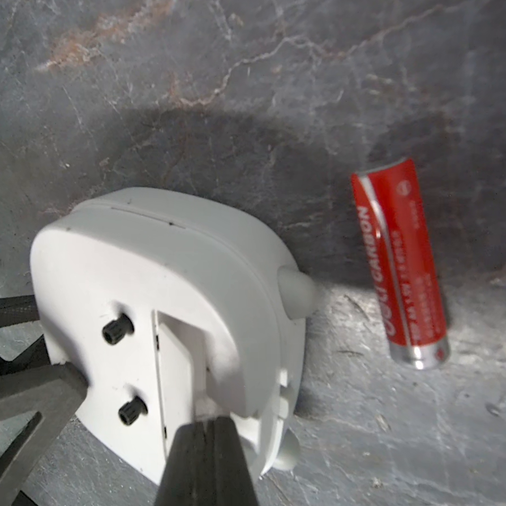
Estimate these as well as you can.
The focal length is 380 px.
Quick question, how long is the red battery?
47 millimetres
Camera distance of the red battery?
83 millimetres
